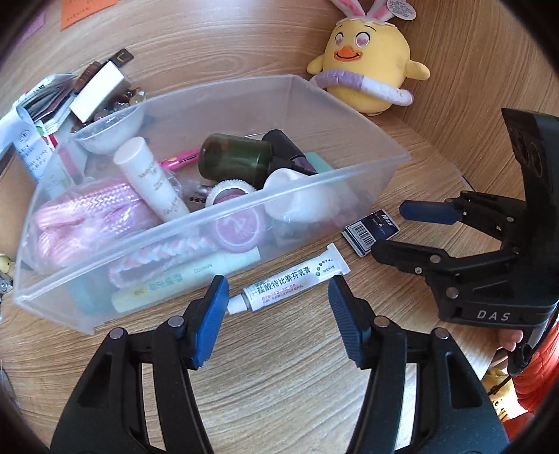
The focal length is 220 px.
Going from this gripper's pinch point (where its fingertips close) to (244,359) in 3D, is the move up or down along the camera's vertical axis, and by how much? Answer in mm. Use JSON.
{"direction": "down", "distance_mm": 46}

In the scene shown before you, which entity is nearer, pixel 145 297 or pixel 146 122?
pixel 145 297

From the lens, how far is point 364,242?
15.8cm

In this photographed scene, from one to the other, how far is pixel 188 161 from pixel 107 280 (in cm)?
14.6

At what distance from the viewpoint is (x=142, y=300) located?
0.359 feet

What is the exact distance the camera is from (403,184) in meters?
0.216

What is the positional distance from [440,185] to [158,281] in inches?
12.80

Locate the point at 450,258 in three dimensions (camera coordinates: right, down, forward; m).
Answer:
(0.096, 0.018, 0.093)

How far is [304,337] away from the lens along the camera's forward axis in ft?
0.403

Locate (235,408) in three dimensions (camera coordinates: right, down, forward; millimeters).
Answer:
(-27, 108, 92)

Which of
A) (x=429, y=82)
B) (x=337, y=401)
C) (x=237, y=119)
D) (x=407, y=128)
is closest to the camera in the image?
(x=337, y=401)

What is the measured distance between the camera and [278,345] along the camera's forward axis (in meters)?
0.119

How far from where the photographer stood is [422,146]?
0.283 meters

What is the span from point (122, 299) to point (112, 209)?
6.8cm

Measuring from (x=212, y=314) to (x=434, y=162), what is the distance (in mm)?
349

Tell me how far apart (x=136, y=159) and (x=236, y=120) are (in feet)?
0.566

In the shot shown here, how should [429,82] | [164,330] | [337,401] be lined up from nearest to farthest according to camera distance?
[164,330], [337,401], [429,82]

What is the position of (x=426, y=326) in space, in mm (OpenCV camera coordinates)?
(115, 78, 127)

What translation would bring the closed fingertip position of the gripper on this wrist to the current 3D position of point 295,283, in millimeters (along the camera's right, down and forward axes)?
(10, 1, 0)

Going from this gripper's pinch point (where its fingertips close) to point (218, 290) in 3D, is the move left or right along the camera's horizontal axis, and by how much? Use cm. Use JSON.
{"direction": "left", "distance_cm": 3.0}

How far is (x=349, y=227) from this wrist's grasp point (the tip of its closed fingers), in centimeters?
7.4

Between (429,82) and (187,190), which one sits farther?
(429,82)

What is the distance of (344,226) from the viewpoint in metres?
0.170

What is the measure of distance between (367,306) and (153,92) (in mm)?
357

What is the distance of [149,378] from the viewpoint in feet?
0.306

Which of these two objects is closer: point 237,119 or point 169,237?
point 169,237

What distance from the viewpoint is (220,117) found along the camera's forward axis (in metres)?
0.196
